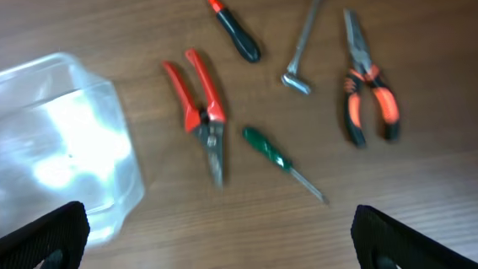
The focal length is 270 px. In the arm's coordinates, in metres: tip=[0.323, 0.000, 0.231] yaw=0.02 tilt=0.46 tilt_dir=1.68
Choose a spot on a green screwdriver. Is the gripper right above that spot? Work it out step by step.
Green screwdriver: pixel (258, 141)
Spot straight below the gripper: (229, 149)
Gap right in the picture ≈ 0.034 m
Gap up in the picture ≈ 0.012 m
Picture right, in the arm's axes = (cos(yaw), sin(yaw)) = (cos(0.02), sin(0.02)) = (1.000, 0.020)
Picture up, in the arm's axes = (-sin(yaw), cos(yaw)) = (-0.020, 1.000)
Move = gap right × picture right + gap up × picture up = 0.034 × (1.000, 0.020) + 0.012 × (-0.020, 1.000) = (0.034, 0.013) m
Goal = tip + move = (0.323, 0.000) + (0.034, 0.013) = (0.357, 0.013) m
Distance to move = √(0.034² + 0.013²) = 0.036 m
Lined up (within 0.02 m)? 0.036 ≥ 0.02, so no
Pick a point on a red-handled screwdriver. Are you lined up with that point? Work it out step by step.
Red-handled screwdriver: pixel (244, 44)
Spot straight below the gripper: (229, 149)
Gap right in the picture ≈ 0.019 m
Gap up in the picture ≈ 0.128 m
Picture right, in the arm's axes = (cos(yaw), sin(yaw)) = (cos(0.02), sin(0.02)) = (1.000, 0.020)
Picture up, in the arm's axes = (-sin(yaw), cos(yaw)) = (-0.020, 1.000)
Move = gap right × picture right + gap up × picture up = 0.019 × (1.000, 0.020) + 0.128 × (-0.020, 1.000) = (0.016, 0.128) m
Goal = tip + move = (0.323, 0.000) + (0.016, 0.128) = (0.339, 0.128) m
Distance to move = √(0.016² + 0.128²) = 0.129 m
Lined up (within 0.02 m)? 0.129 ≥ 0.02, so no
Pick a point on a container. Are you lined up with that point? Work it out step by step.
Container: pixel (45, 155)
Spot straight below the gripper: (229, 149)
Gap right in the picture ≈ -0.245 m
Gap up in the picture ≈ -0.011 m
Picture right, in the arm's axes = (cos(yaw), sin(yaw)) = (cos(0.02), sin(0.02)) = (1.000, 0.020)
Picture up, in the arm's axes = (-sin(yaw), cos(yaw)) = (-0.020, 1.000)
Move = gap right × picture right + gap up × picture up = -0.245 × (1.000, 0.020) + (-0.011) × (-0.020, 1.000) = (-0.245, -0.016) m
Goal = tip + move = (0.323, 0.000) + (-0.245, -0.016) = (0.078, -0.016) m
Distance to move = √((-0.245)² + (-0.016)²) = 0.246 m
Lined up (within 0.02 m)? 0.246 ≥ 0.02, so no
